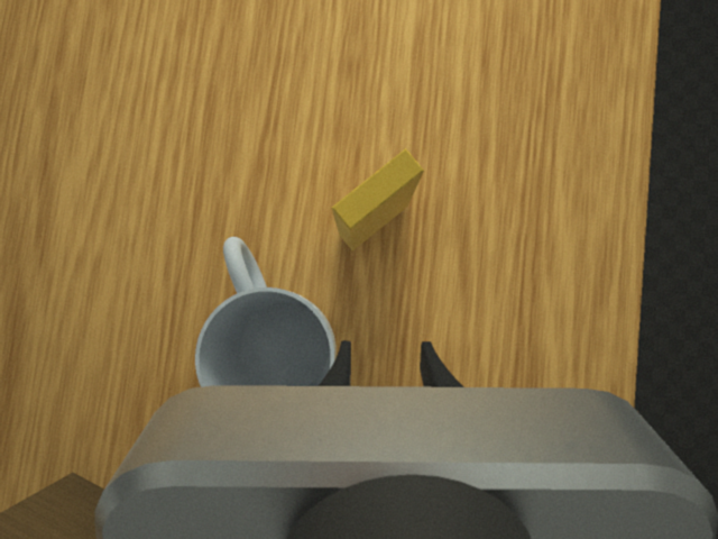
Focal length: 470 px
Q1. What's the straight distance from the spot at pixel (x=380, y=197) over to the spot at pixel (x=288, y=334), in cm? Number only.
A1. 12.3

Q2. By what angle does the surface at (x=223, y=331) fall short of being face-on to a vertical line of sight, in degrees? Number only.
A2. 86

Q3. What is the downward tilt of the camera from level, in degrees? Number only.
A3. 85

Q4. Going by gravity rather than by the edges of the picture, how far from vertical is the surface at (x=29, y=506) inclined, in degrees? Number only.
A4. 0

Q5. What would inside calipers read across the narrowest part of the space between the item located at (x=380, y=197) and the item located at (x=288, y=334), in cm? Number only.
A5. 4.1

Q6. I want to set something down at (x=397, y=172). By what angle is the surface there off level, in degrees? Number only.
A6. 0

